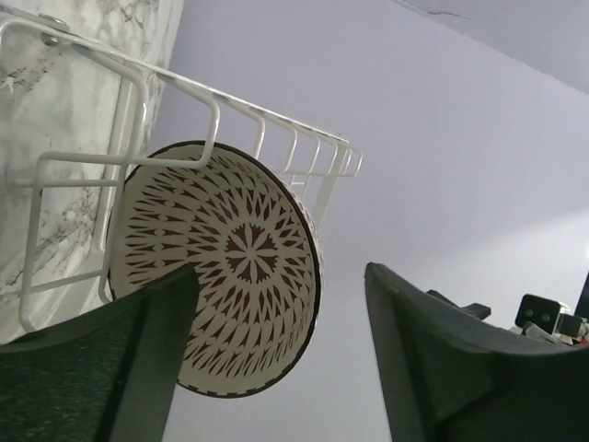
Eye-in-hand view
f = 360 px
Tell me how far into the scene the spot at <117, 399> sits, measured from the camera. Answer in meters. Around 0.083 meters
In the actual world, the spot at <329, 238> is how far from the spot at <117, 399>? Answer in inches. Around 22.6 inches
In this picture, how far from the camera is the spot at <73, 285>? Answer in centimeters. Around 26.5 centimeters
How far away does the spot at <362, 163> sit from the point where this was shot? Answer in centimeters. Around 63.9 centimeters
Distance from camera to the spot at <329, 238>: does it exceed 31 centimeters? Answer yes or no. Yes
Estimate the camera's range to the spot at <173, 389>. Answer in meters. Around 0.120 meters
